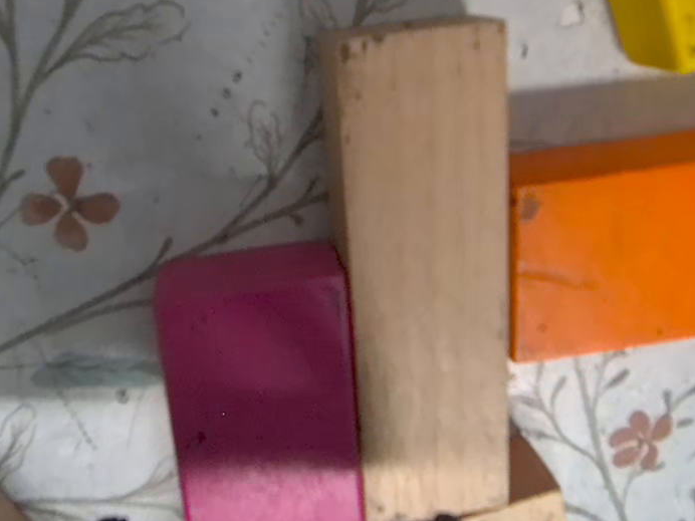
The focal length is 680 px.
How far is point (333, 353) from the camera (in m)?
0.10
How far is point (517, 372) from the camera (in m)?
0.12
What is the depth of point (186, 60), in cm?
10.2
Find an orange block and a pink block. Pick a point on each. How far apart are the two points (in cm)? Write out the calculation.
Orange block: at (683, 235), depth ≈ 10.3 cm
Pink block: at (254, 310), depth ≈ 9.5 cm
Difference across the image ≈ 6.6 cm
Depth difference = 10.3 - 9.5 = 0.8 cm
Total distance = sqrt(difference across the image^2 + depth difference^2) = sqrt(6.6^2 + 0.8^2) = 6.6 cm
